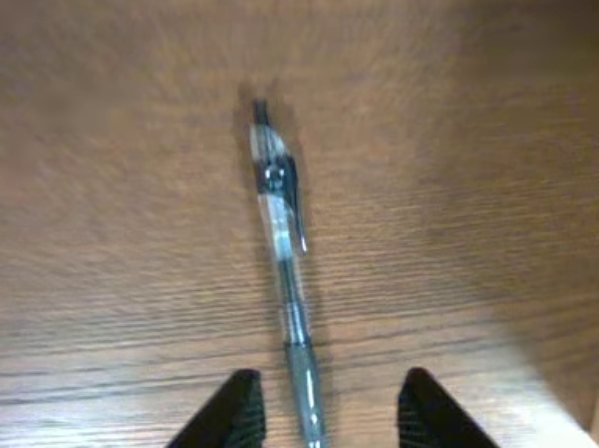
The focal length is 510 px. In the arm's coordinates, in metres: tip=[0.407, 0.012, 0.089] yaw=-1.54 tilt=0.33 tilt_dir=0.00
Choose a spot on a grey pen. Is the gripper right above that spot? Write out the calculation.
Grey pen: at (278, 190)
Going straight down, the gripper lands at: (331, 272)
Error right in the image ≈ -0.019 m
Error up in the image ≈ 0.032 m
Image right, in the arm's axes = (cos(yaw), sin(yaw)) = (cos(-1.54), sin(-1.54)) = (0.031, -1.000)
Image up, in the arm's axes = (-sin(yaw), cos(yaw)) = (1.000, 0.031)
Move = error right × image right + error up × image up = -0.019 × (0.031, -1.000) + 0.032 × (1.000, 0.031) = (0.031, 0.020) m
Target = tip + move = (0.407, 0.012) + (0.031, 0.020) = (0.438, 0.032) m
Distance to move = √(0.031² + 0.020²) = 0.037 m
Lined up (within 0.02 m)? 0.037 ≥ 0.02, so no
